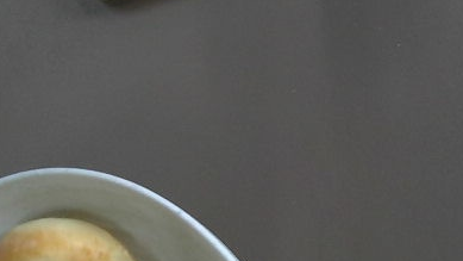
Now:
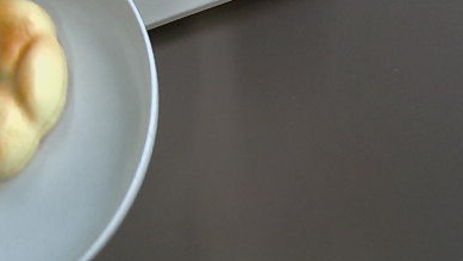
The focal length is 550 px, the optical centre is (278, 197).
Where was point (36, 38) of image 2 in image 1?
moved
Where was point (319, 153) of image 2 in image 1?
[410, 113]
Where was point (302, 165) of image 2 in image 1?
[388, 128]
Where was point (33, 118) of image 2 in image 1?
moved
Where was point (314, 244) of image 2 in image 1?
[404, 224]
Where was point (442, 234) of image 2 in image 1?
out of view
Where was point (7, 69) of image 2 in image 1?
moved
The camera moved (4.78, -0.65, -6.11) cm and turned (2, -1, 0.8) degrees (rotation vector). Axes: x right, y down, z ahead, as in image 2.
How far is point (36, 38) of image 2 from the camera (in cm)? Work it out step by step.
In image 1: it moved, so can't triangulate
Depth by eye ≈ 25.9 cm
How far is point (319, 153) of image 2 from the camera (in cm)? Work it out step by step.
In image 1: (410, 113)
Lens distortion: small
Corrected for the turn = (410, 113) rotated by (-2, 1, -0.8) degrees = (418, 130)
Shift in x = 418 − 319 = 99 px
Pixels from centre = 418 − 278 = 140 px
Depth = (focal length × move right − pixels from centre × move ahead) ÷ shift = (550 × 4.78 − 140 × (-6.11)) ÷ 99 = (2629 − (-855.4)) ÷ 99 = 3484.4 ÷ 99 = 35.2 cm
